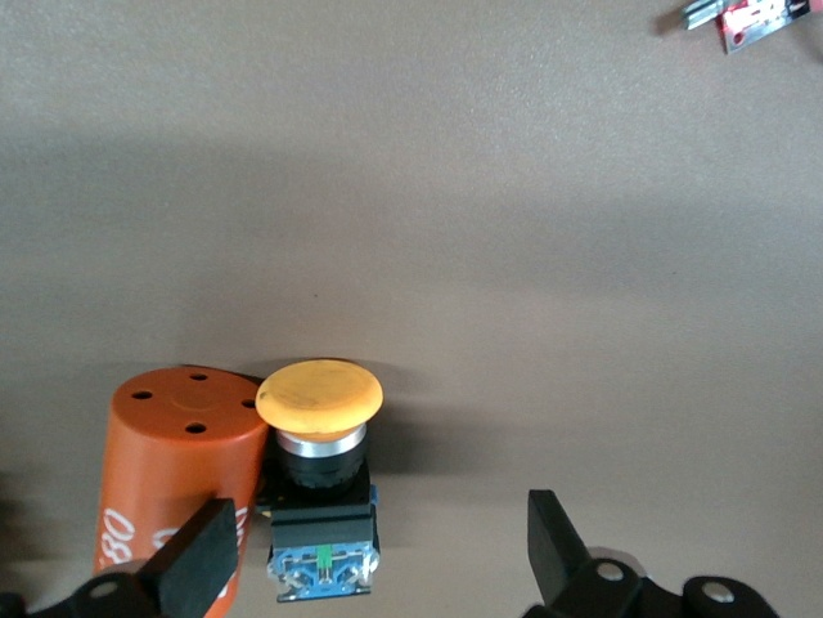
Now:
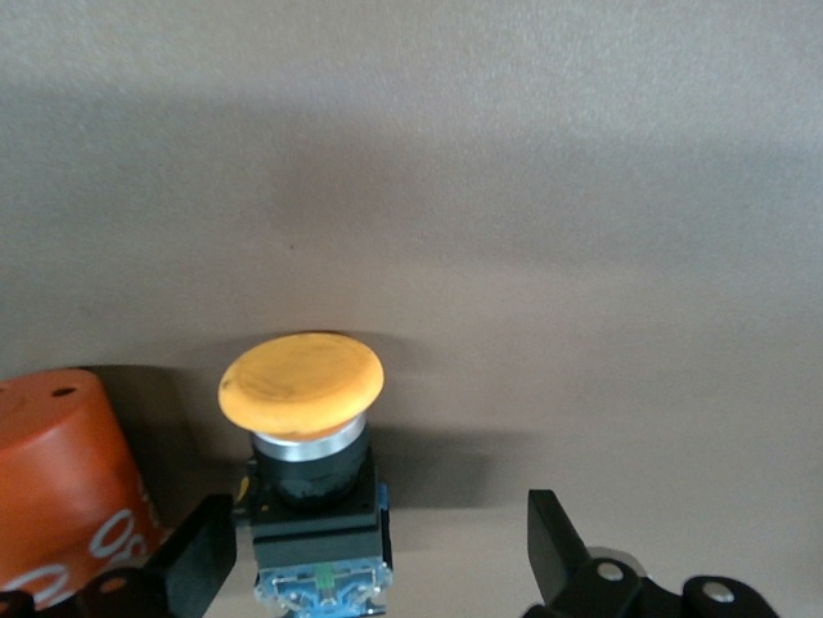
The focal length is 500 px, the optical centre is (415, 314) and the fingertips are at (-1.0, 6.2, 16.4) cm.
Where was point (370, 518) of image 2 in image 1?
[365, 508]
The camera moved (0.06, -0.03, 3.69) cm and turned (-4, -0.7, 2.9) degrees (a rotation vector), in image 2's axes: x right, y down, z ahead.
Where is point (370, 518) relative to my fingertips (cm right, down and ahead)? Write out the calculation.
Match in image 1: (365, 508)
Lens distortion: small
With the camera's turn undone = (365, 508) rotated by (4, 0.7, -2.9) degrees = (381, 471)
Parallax in y = 471 - 518 = -47 px
Pixels from centre = 471 - 314 = 157 px
Depth = (focal length · move down - pixels from centre · move ahead) / parallax = (500 · (-0.03) - 157 · 3.69) / (-47) = (-15 - 579.33) / (-47) = -594.33 / (-47) = 12.6 cm
Right of the camera = (x - centre x) · depth / focal length = (370 - 415) · 12.6 / 500 = -1.1 cm
Down from the camera = (y - centre y) · depth / focal length = (518 - 314) · 12.6 / 500 = 5.1 cm
Offset = (right, down, depth) - fingertips = (-1.1, 5.1, 12.6) - (-1.0, 6.2, 16.4) = (-0.1, -1.1, -3.8) cm
Between the fingers? maybe
